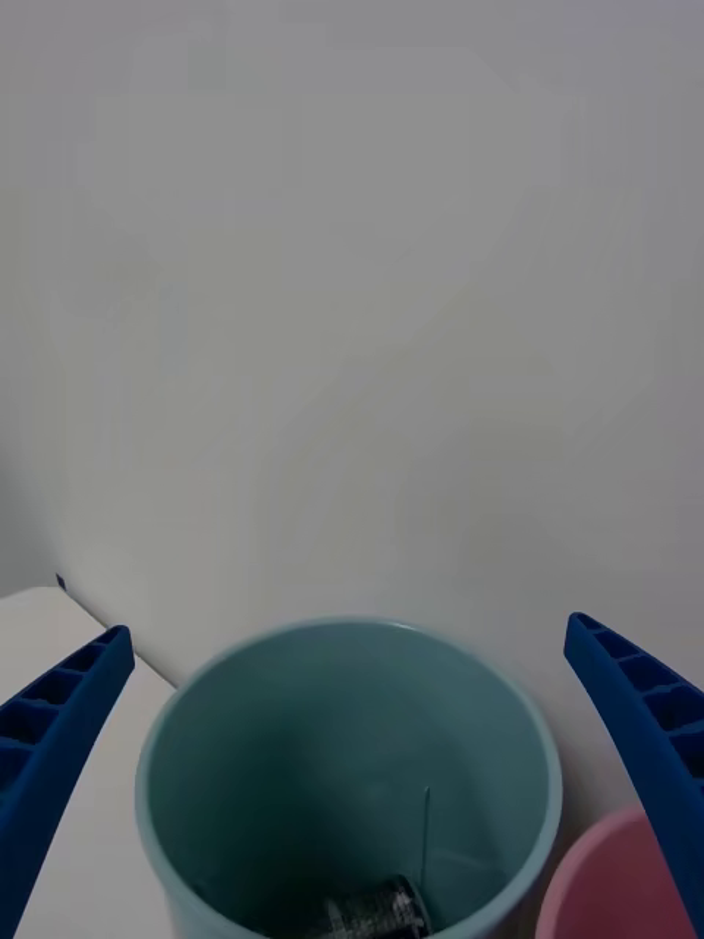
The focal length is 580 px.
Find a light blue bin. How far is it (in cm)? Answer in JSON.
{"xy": [272, 781], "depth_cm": 31.1}
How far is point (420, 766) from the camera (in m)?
0.307
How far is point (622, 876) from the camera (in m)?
0.196
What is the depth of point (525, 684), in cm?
27.7
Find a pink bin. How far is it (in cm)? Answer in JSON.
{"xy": [619, 875], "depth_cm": 19.5}
